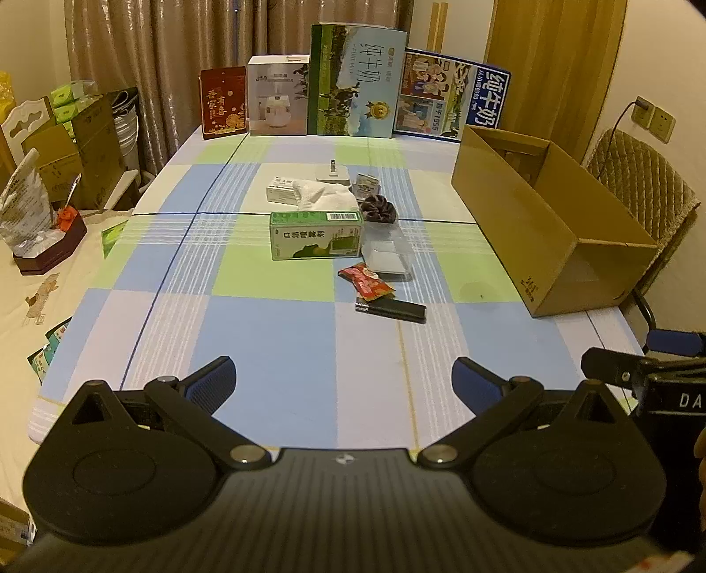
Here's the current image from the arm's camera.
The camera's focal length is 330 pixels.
Operator: What is the distance between the camera and the spot at (x=454, y=311) in millimetres? Return JSON.
Robot: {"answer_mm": 379}
Operator: Tell me whether the spot at (x=254, y=36) is closer to the camera than the spot at (x=419, y=527). Return JSON.
Robot: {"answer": false}
Operator: Need depth of the spot at (x=535, y=66) from the camera. Report lengths in millimetres. Return JSON.
Robot: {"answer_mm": 676}
Operator: what is distance of the spot at (x=103, y=98) to the camera
Report lengths in millimetres. Return JSON.
Robot: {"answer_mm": 912}
Operator: how far away is the spot at (x=99, y=329) from the spot at (x=454, y=311)
Report lengths in millimetres. Return JSON.
Robot: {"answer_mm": 428}
Operator: Estimate the distance that separates the spot at (x=254, y=36) and the spot at (x=535, y=66). Report lengths in millimetres. Return JSON.
Robot: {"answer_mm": 1200}
Operator: Find the depth of the spot at (x=298, y=353). Report lengths in millimetres. Return JSON.
Robot: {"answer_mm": 323}
